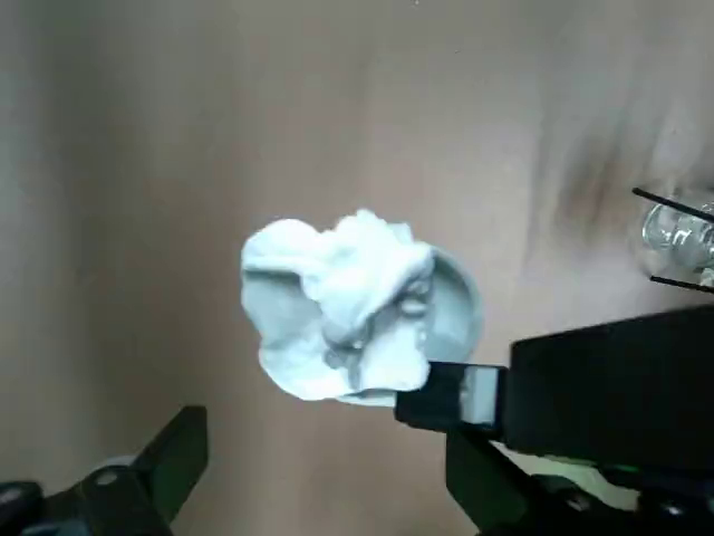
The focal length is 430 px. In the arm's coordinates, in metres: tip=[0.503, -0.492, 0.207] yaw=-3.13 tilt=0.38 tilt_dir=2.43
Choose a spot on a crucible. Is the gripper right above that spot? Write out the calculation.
Crucible: pixel (449, 307)
Going straight down, the gripper lands at: (276, 247)
Gap right in the image ≈ 0.041 m
Gap up in the image ≈ 0.039 m, ignoring height (the point only appears below the landing spot because of the viewpoint)
Image right, in the arm's axes = (cos(yaw), sin(yaw)) = (cos(-3.13), sin(-3.13)) = (-1.000, -0.012)
Image up, in the arm's axes = (-sin(yaw), cos(yaw)) = (0.012, -1.000)
Move = gap right × image right + gap up × image up = 0.041 × (-1.000, -0.012) + 0.039 × (0.012, -1.000) = (-0.041, -0.039) m
New position = tip + move = (0.503, -0.492) + (-0.041, -0.039) = (0.462, -0.531) m
Length of the move = √((-0.041)² + (-0.039)²) = 0.057 m
Lined up (within 0.02 m)? 0.057 ≥ 0.02, so no
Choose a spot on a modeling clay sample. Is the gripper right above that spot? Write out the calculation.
Modeling clay sample: pixel (340, 294)
Going straight down, the gripper lands at: (276, 247)
Gap right in the image ≈ 0.000 m
Gap up in the image ≈ 0.054 m, ignoring height (the point only appears below the landing spot because of the viewpoint)
Image right, in the arm's axes = (cos(yaw), sin(yaw)) = (cos(-3.13), sin(-3.13)) = (-1.000, -0.012)
Image up, in the arm's axes = (-sin(yaw), cos(yaw)) = (0.012, -1.000)
Move = gap right × image right + gap up × image up = 0.000 × (-1.000, -0.012) + 0.054 × (0.012, -1.000) = (0.001, -0.054) m
New position = tip + move = (0.503, -0.492) + (0.001, -0.054) = (0.504, -0.546) m
Length of the move = √(0.001² + (-0.054)²) = 0.054 m
Lined up (within 0.02 m)? 0.054 ≥ 0.02, so no
